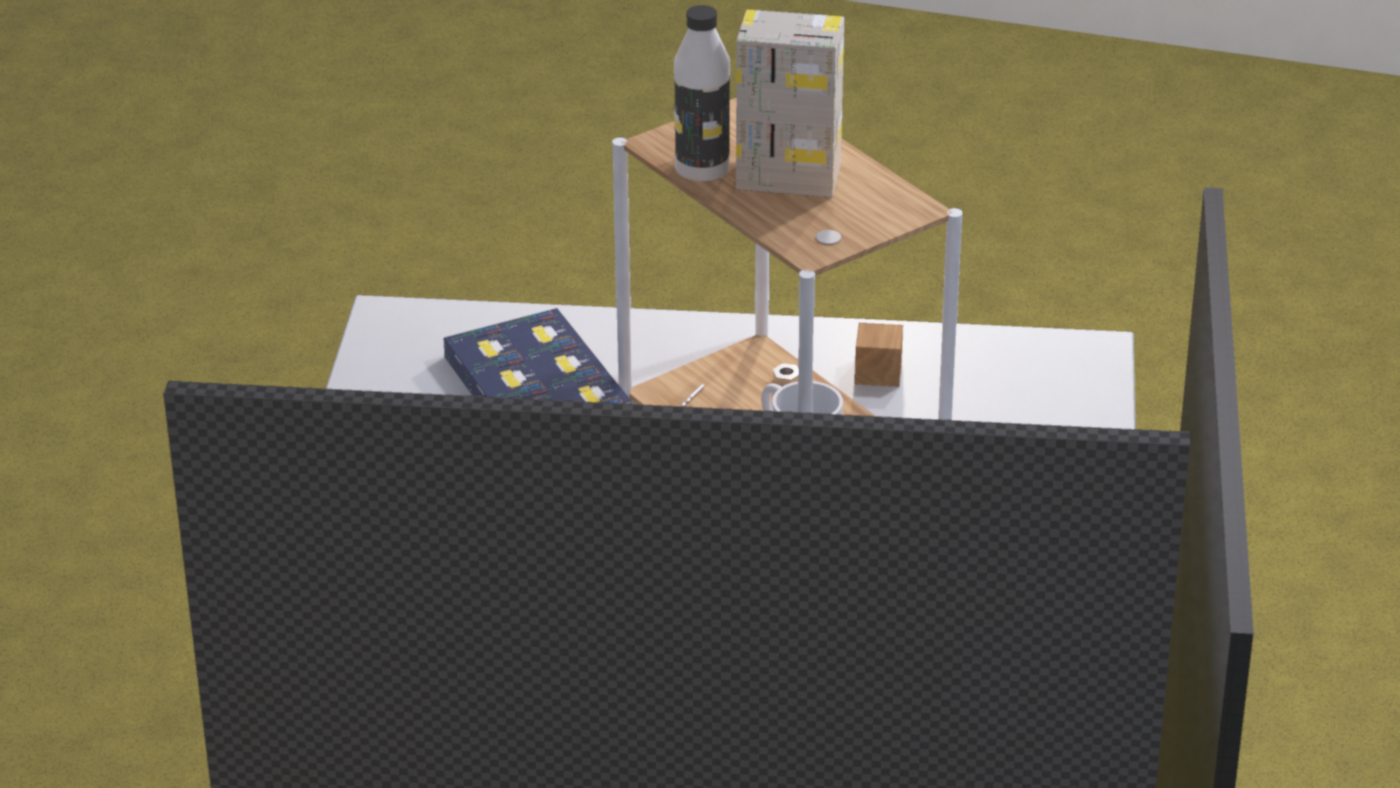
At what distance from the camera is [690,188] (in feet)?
10.657

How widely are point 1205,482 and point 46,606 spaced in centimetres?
190.6

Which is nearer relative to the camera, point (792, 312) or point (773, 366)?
point (773, 366)

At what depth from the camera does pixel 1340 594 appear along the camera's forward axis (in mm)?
4544

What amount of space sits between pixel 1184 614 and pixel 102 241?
240.8cm

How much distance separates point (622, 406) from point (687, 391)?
0.674 meters

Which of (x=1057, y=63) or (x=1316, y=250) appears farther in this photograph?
(x=1057, y=63)

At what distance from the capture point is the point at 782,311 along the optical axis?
5.129m

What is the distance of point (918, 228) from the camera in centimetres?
318.7

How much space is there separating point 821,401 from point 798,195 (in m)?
0.250

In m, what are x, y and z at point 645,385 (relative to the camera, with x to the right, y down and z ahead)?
(-0.058, -0.009, 3.505)

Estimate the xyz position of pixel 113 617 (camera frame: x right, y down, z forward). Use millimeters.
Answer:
(-805, 307, 4516)

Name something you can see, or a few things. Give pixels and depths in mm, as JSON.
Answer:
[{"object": "coin", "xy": [828, 237], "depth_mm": 3169}, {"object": "book", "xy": [531, 361], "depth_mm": 3508}]

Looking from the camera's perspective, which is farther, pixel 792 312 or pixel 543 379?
pixel 792 312

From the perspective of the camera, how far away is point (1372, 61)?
18.794 feet

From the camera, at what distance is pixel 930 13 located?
5921 millimetres

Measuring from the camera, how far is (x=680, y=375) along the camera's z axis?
138.57 inches

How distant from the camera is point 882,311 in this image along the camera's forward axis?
5.128 m
